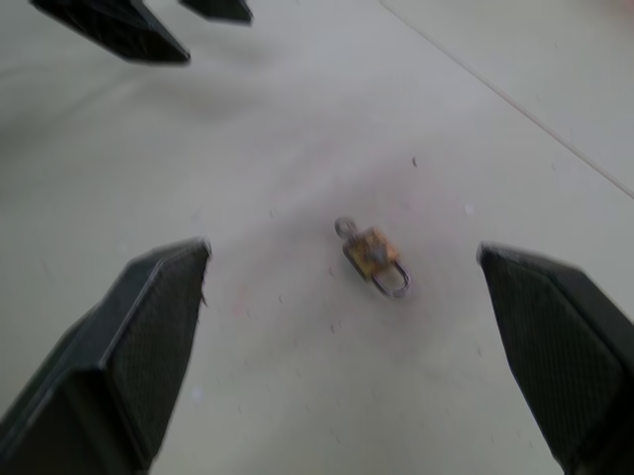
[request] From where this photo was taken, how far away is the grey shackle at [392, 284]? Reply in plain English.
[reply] Maybe 21.3 cm.
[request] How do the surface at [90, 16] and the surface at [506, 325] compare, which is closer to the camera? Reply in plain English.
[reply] The surface at [506, 325] is closer to the camera.
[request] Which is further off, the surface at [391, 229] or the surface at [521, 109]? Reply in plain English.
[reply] The surface at [521, 109] is farther.
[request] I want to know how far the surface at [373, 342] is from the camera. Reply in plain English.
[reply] 19.4 cm from the camera.
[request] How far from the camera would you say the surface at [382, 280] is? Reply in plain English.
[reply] Around 21.4 cm.
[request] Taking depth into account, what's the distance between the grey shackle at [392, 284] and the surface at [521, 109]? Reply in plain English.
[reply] I'd say 18.6 cm.
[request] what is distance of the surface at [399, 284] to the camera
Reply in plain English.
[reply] 21.3 cm, roughly.
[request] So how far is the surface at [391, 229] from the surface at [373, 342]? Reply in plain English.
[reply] Looks like 7.2 cm.
